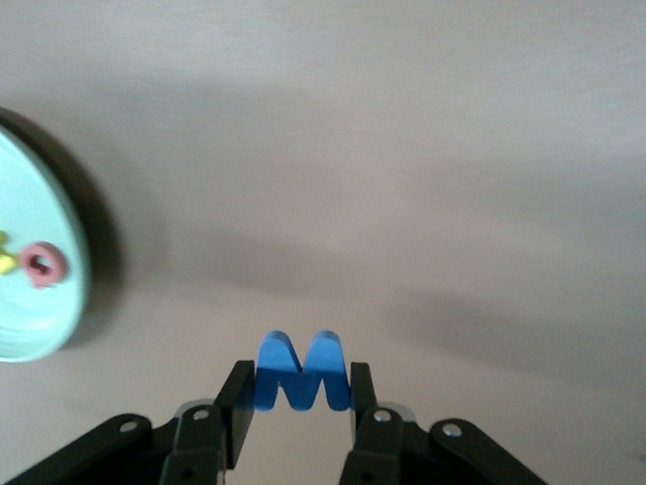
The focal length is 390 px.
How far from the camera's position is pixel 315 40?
21.2 cm

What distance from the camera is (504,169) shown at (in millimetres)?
216

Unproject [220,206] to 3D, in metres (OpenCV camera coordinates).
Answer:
(-0.069, -0.026, 0.256)

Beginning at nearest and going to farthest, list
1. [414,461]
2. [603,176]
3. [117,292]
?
[414,461] → [603,176] → [117,292]

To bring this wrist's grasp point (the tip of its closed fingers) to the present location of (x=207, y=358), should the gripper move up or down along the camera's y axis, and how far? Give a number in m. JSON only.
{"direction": "down", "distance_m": 0.023}

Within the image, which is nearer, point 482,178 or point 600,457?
point 482,178

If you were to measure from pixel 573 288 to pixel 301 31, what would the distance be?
0.215 m

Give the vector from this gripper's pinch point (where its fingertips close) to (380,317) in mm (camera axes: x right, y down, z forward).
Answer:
(46, -15, 97)

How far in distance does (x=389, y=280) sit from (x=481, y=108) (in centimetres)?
11.3

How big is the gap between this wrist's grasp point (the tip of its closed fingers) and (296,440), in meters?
0.174

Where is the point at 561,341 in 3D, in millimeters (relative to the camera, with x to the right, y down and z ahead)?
(147, 59, 242)

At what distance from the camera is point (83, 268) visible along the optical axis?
261 mm

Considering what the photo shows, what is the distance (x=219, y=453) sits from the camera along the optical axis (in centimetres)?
9.4

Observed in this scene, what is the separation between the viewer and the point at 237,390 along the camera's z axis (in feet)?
0.442

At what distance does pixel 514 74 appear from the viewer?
20.0 centimetres

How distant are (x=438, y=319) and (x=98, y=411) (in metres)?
0.306

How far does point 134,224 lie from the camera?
0.894ft

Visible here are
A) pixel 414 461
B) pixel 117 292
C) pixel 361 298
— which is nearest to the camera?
pixel 414 461

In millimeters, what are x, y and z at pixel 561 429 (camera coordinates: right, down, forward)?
(160, 124, 263)

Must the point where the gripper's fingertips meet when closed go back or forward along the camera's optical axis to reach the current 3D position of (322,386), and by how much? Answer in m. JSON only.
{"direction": "forward", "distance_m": 0.110}

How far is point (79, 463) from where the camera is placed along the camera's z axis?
93 millimetres

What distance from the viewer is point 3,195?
283 millimetres

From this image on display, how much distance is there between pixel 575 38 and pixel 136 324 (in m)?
0.334

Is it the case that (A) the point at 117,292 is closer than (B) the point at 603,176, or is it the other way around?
(B) the point at 603,176

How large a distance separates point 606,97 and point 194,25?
0.224 meters

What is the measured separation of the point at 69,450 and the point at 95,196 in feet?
0.707

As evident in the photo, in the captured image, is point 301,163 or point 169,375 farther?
point 169,375
